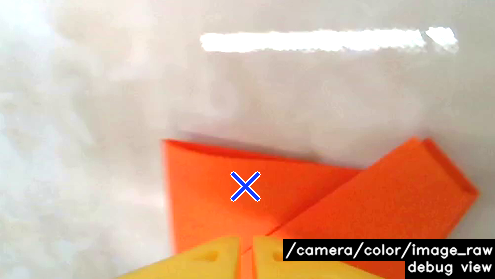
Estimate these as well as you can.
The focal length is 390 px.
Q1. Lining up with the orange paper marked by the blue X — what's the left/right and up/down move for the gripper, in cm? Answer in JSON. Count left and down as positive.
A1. {"left_cm": 0.1, "down_cm": -0.9}

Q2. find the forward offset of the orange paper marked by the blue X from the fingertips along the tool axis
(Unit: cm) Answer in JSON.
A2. {"result_cm": 1.4}

